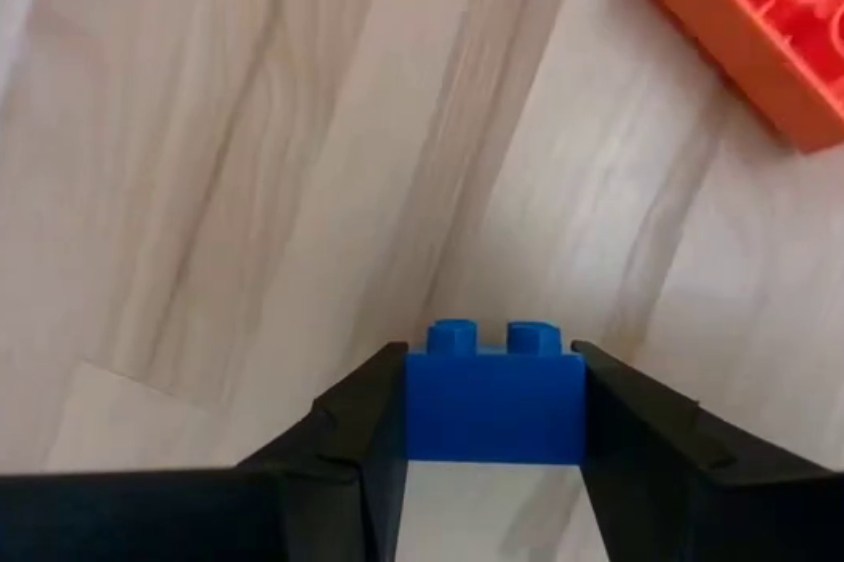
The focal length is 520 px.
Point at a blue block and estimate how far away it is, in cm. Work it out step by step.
Pixel: (494, 396)
Edges: (494, 348), (494, 461)
Apparent size = 461 - 348 = 113 px
Actual size ~ 1.9 cm
Distance from the camera = focal length * actual size / apparent size = 520 * 1.9 / 113 = 8.7 cm
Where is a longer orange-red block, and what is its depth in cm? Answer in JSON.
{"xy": [828, 50], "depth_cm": 10.4}
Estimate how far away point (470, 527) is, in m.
0.14
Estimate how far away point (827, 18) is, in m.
0.10
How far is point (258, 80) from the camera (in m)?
0.14
